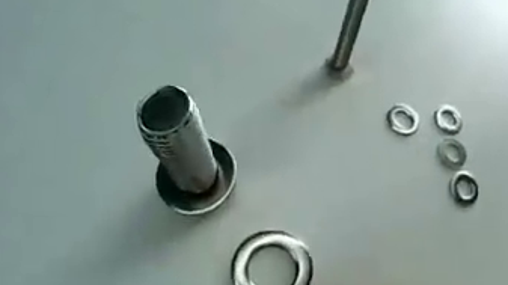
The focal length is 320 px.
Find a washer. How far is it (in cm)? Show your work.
Pixel: (269, 239)
Edge pixels: (232, 270), (312, 270)
Size in pixels = 312 - 232 = 80 px
Actual size ≈ 3.5 cm
Distance = focal length · actual size / size in pixels = 320 · 3.5 / 80 = 14.0 cm
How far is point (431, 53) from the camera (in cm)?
19.5
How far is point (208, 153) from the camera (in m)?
0.119
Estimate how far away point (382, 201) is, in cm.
15.2
